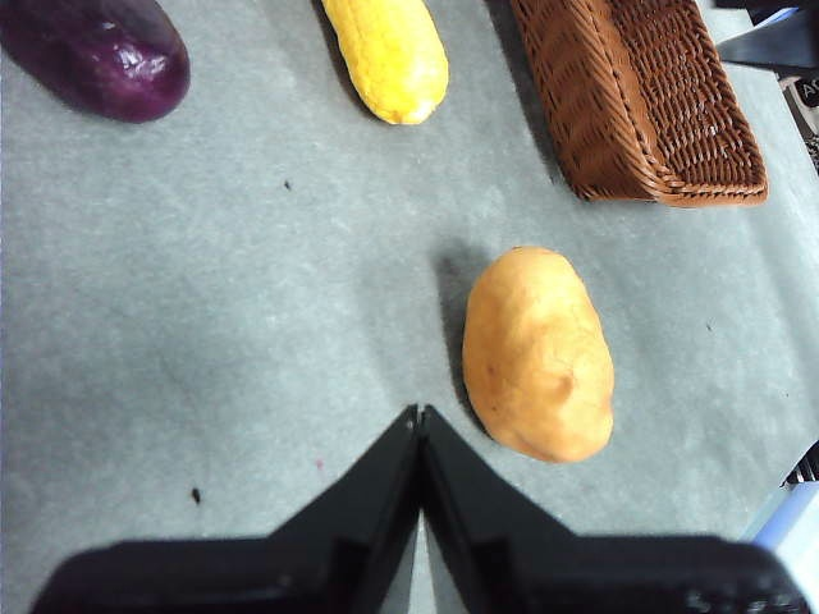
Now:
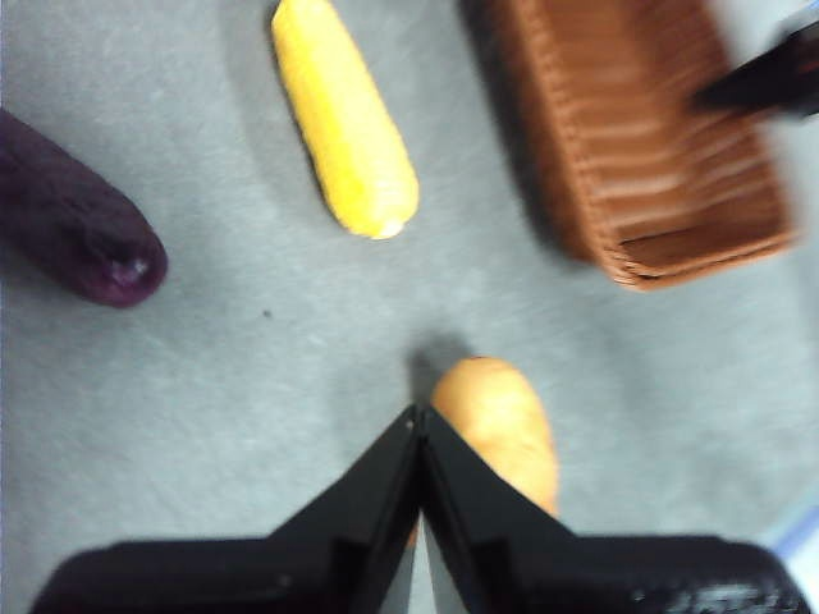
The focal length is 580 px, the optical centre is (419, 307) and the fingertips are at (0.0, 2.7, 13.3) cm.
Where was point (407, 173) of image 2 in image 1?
[438, 48]
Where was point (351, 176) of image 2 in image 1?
[386, 36]
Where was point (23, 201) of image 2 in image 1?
out of view
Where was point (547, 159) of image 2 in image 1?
[567, 74]
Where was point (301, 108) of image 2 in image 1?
out of view
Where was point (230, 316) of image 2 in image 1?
[248, 179]
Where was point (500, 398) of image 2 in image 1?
[557, 276]
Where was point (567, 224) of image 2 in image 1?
[589, 138]
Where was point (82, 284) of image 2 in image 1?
[92, 69]
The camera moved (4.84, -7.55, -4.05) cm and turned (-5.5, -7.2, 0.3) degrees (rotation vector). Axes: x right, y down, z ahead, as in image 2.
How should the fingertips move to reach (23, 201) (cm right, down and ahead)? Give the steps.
Match in image 1: out of view, so can't triangulate
Estimated depth ≈ 21.0 cm
Right of the camera = (x - centre x) * depth / focal length = (23 - 419) * 21.0 / 580 = -14.3 cm
Down from the camera = (y - centre y) * depth / focal length = (201 - 307) * 21.0 / 580 = -3.8 cm
Offset = (right, down, depth) - fingertips = (-14.3, -3.8, 21.0) - (0.0, 2.7, 13.3) = (-14.3, -6.5, 7.7) cm
Between the fingers? no
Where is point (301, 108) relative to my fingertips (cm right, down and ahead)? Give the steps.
Match in image 1: out of view, so can't triangulate
Estimated depth ≈ 29.7 cm
Right of the camera = (x - centre x) * depth / focal length = (301 - 419) * 29.7 / 580 = -6.0 cm
Down from the camera = (y - centre y) * depth / focal length = (108 - 307) * 29.7 / 580 = -10.2 cm
Offset = (right, down, depth) - fingertips = (-6.0, -10.2, 29.7) - (0.0, 2.7, 13.3) = (-6.0, -12.9, 16.4) cm
Between the fingers? no
